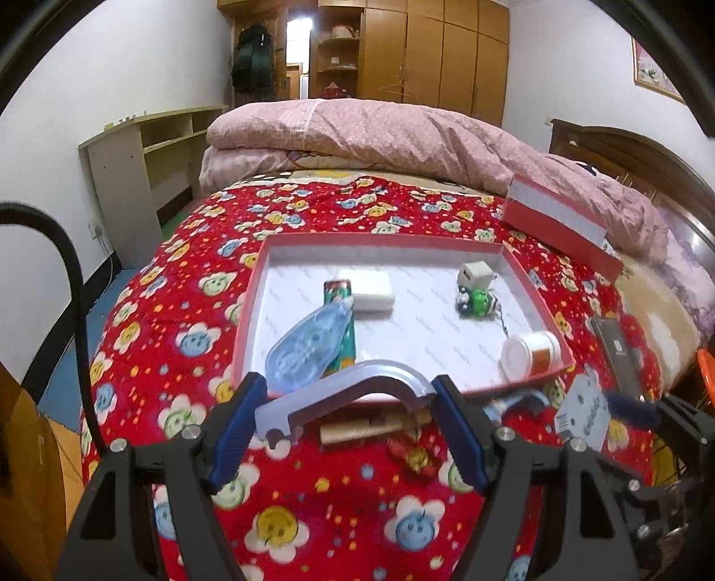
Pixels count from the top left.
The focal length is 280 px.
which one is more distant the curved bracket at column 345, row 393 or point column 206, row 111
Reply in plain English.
Between point column 206, row 111 and the curved bracket at column 345, row 393, the one that lies farther from the camera is point column 206, row 111.
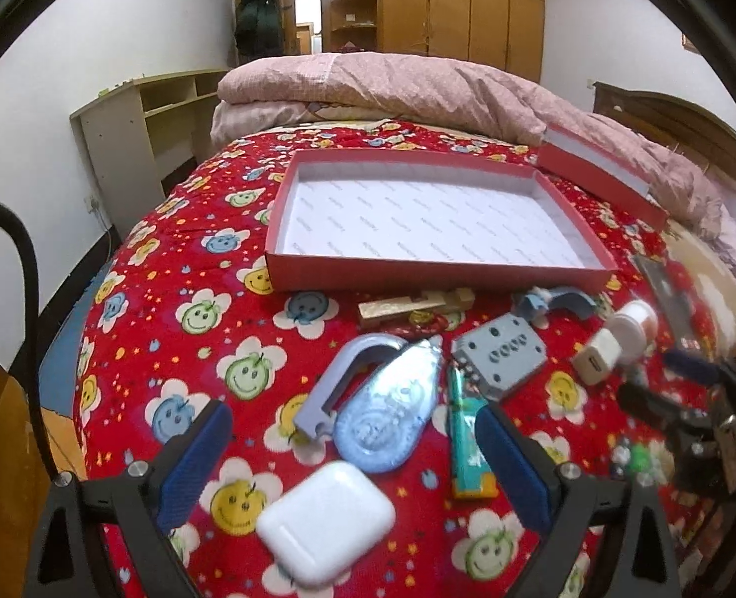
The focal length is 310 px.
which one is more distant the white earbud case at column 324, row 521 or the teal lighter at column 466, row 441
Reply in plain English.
Between the teal lighter at column 466, row 441 and the white earbud case at column 324, row 521, the one that lies farther from the camera is the teal lighter.
